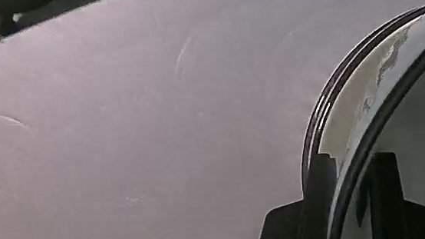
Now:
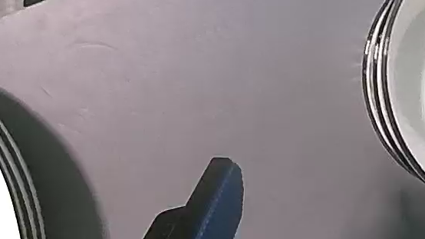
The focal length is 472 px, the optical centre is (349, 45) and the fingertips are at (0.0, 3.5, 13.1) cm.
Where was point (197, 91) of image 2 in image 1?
[112, 169]
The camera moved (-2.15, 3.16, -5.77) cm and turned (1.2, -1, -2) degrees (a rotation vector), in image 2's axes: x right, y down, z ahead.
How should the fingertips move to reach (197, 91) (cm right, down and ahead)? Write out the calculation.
Same point in image 1: (112, 169)
Lens distortion: too large to triangulate
Depth ≈ 24.3 cm
Right of the camera ≈ -8.1 cm
Down from the camera ≈ 2.4 cm
From the fingertips = (right, down, depth) - fingertips = (-8.1, 2.4, 24.3) - (0.0, 3.5, 13.1) = (-8.1, -1.1, 11.2) cm
Between the fingers? no
